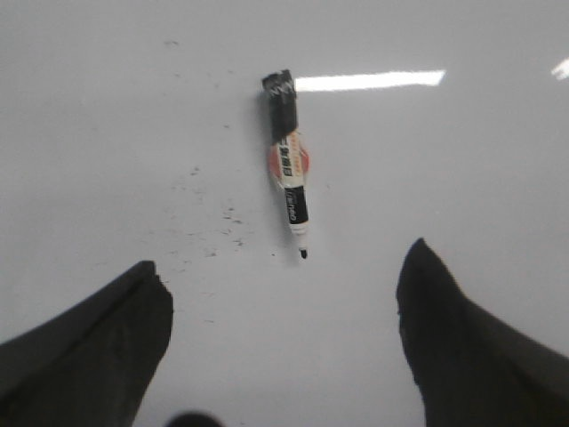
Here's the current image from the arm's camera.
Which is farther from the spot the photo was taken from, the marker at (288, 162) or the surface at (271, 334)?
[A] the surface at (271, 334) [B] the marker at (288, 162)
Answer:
[A]
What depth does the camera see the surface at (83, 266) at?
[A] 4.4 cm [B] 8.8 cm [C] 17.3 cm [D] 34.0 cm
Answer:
[D]
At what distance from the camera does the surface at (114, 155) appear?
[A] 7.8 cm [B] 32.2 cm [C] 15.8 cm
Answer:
[B]
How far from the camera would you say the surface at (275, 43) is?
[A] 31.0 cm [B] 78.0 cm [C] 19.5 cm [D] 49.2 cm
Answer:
[A]
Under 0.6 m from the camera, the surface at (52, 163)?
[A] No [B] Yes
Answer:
[B]
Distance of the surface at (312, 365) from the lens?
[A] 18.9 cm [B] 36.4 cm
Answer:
[B]
